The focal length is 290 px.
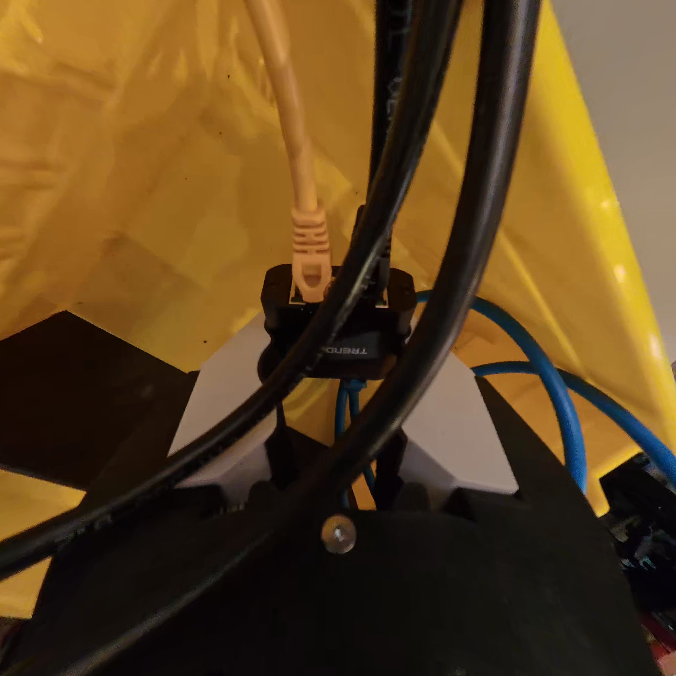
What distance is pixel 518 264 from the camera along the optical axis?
0.087m

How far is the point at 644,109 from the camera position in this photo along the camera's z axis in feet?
0.477

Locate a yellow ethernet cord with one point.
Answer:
[308,239]

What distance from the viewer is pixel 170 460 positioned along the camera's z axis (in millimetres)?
62

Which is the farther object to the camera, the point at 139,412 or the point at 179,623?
the point at 139,412

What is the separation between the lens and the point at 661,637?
150.0cm

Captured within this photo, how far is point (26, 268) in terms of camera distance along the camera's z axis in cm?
9.0

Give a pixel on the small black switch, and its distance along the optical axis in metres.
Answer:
(364, 333), 0.106 metres

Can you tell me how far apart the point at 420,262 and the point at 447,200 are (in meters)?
0.063

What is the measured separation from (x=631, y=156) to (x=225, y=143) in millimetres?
209

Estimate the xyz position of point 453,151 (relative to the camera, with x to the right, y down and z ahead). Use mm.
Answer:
(28, -46, 70)

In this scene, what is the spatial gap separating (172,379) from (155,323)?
3.0 cm

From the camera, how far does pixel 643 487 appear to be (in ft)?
4.263

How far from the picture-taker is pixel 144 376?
0.138m

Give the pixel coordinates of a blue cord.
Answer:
(558, 383)

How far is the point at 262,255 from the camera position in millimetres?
139

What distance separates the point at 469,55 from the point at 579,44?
140mm

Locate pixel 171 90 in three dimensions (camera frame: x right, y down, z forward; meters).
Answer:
(-0.052, -0.077, 0.089)

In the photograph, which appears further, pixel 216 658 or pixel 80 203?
pixel 80 203

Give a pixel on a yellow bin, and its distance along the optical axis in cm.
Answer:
(125, 180), 10.1 cm

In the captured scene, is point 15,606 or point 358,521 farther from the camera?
point 15,606
